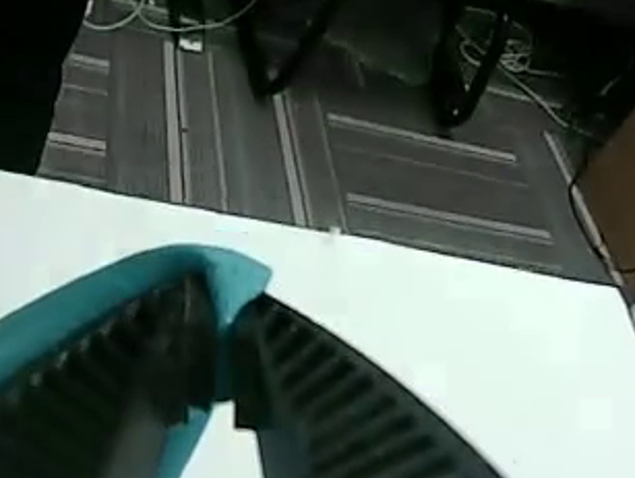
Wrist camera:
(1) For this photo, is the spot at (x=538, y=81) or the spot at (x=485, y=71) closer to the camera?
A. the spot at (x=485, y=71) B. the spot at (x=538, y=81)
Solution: A
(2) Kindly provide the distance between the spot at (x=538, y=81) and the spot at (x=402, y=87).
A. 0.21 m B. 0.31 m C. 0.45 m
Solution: C
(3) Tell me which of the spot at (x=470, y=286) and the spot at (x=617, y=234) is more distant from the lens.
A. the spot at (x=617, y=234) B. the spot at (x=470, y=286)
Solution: A
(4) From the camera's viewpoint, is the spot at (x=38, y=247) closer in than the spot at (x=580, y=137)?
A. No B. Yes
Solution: B
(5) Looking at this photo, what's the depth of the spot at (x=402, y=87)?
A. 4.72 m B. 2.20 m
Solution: B
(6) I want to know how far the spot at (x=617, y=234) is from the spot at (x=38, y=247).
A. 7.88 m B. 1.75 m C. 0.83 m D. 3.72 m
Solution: B
